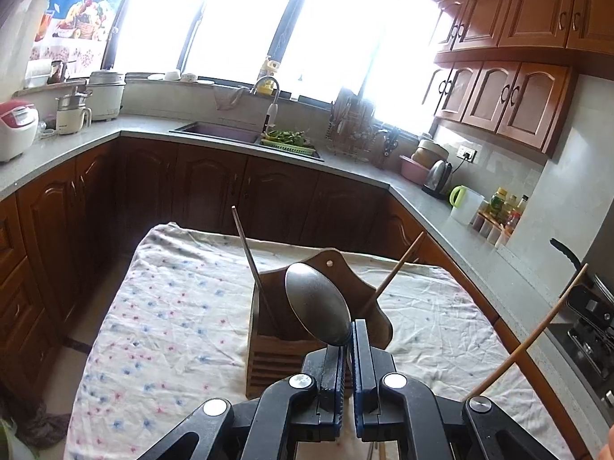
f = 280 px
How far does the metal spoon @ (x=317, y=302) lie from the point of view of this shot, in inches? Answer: The distance from the camera to the metal spoon @ (x=317, y=302) is 3.8 in.
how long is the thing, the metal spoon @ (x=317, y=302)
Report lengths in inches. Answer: Based on the photo, the length of the metal spoon @ (x=317, y=302) is estimated at 1.4 in.
